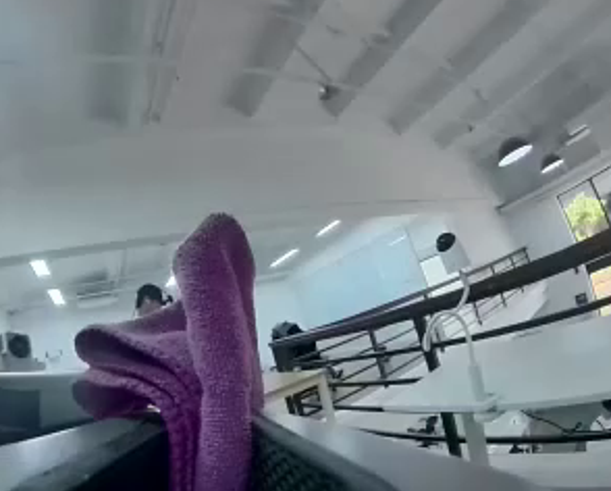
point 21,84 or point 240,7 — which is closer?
point 21,84

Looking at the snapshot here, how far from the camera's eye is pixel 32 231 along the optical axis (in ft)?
6.768

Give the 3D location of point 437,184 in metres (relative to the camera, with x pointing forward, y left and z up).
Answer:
(6.284, -2.616, 1.188)

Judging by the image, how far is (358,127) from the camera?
519.7 cm

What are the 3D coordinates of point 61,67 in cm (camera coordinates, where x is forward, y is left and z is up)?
(192.0, 193.6, 157.2)

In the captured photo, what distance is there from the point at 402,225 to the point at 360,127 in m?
2.772

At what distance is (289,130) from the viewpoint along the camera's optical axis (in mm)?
4270

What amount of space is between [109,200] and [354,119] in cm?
402.5

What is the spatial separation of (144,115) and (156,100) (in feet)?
0.784

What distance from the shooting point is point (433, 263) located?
6.895 metres

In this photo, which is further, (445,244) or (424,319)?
(424,319)

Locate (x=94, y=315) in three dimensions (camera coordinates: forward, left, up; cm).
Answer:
(596.6, 473.3, -161.6)

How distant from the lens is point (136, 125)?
9.255ft

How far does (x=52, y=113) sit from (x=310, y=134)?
3.331 meters

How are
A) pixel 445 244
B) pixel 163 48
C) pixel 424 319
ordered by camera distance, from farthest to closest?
pixel 163 48 → pixel 424 319 → pixel 445 244

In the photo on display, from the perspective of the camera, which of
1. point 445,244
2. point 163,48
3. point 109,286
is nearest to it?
point 445,244

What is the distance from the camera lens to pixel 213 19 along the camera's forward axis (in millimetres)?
2390

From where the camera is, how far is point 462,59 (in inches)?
177.23

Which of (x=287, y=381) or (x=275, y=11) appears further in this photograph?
(x=275, y=11)

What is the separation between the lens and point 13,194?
200.9 centimetres

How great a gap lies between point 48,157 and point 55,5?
1405 mm

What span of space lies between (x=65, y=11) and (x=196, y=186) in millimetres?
2049

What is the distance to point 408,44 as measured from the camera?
3.924 metres
